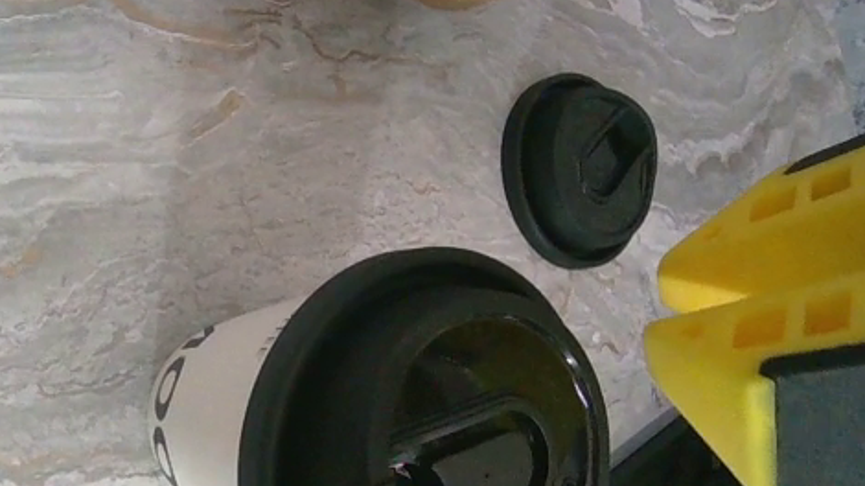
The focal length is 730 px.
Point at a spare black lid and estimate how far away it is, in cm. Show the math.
Location: (580, 166)
Endpoints: (579, 76), (579, 267)
Size in the image = 267 - 76 = 191 px
Physical size: about 8.7 cm
Depth = focal length * physical size / size in the image = 730 * 8.7 / 191 = 33.3 cm
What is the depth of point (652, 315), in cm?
37.0
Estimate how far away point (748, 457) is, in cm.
13.9
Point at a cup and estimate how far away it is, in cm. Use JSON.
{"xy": [418, 457], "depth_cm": 13.0}
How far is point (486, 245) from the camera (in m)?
0.309
